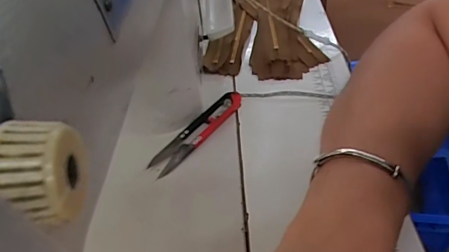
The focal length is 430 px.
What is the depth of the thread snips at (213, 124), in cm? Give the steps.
Edges: (157, 177), (241, 100)
True span ≈ 9.6 cm
Span in the image = sqrt((241 - 157)^2 + (177 - 100)^2) = 114 px
Distance = focal length * true span / span in the image = 430 * 9.6 / 114 = 36.2 cm
